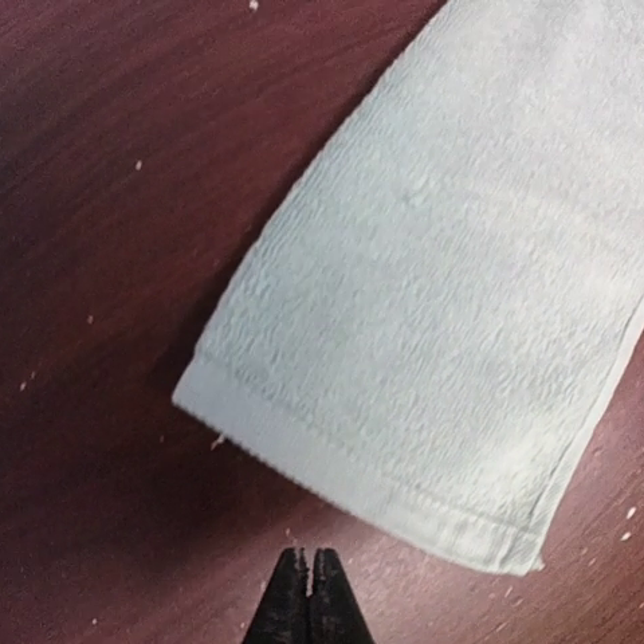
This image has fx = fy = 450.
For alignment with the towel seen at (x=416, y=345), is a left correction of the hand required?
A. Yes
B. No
B.
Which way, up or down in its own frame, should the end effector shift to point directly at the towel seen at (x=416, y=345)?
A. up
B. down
A.
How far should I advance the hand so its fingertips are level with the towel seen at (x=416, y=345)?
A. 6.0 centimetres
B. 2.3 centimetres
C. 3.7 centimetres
A.
